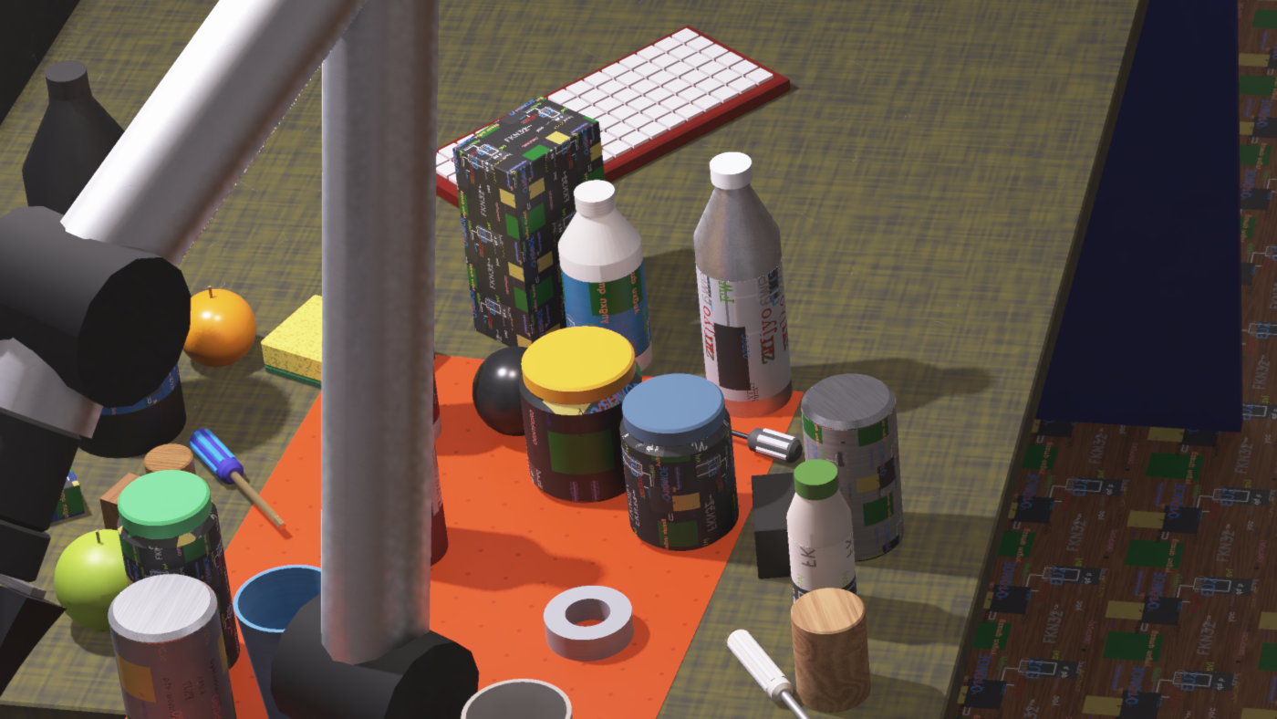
Estimate how far from the lens the bottle located at column 742, row 294 is. Tell me briefly.
Roughly 11 feet.
How far does the camera sit from the can located at column 171, row 650? Answer in a sentence.
That's 10 feet.
Let me know the depth of pixel column 769, row 486. Tell me briefly.
Somewhere near 11 feet.
Range to pixel column 620, row 326? Tell me briefly.
About 11 feet.
